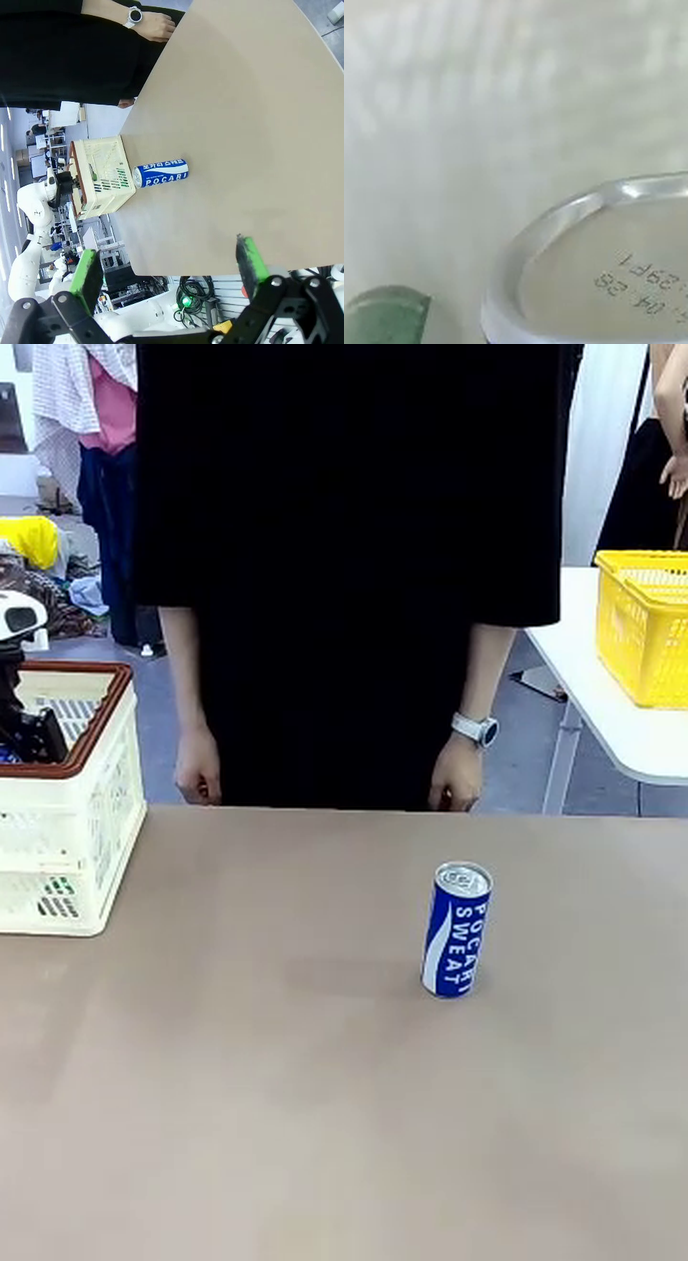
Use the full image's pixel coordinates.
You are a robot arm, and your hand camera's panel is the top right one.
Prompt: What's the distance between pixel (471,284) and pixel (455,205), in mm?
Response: about 32 mm

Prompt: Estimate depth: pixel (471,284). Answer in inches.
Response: about 10 in

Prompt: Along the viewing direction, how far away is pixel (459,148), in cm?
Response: about 24 cm

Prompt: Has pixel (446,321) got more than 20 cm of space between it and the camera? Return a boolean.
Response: true

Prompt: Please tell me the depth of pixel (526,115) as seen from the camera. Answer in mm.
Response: about 232 mm

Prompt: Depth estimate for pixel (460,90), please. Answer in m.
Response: about 0.23 m

